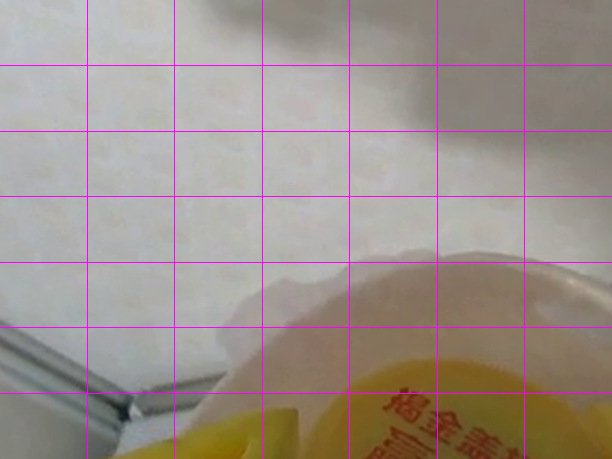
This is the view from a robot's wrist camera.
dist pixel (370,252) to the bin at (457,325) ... 313 mm
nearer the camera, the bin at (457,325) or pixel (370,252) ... the bin at (457,325)
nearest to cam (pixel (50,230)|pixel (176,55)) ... pixel (176,55)
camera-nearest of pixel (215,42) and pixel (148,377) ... pixel (215,42)
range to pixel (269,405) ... 371 mm
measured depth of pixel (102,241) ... 727 mm
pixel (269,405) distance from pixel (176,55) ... 239 mm
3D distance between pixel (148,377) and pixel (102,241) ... 272 mm
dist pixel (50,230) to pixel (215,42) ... 294 mm
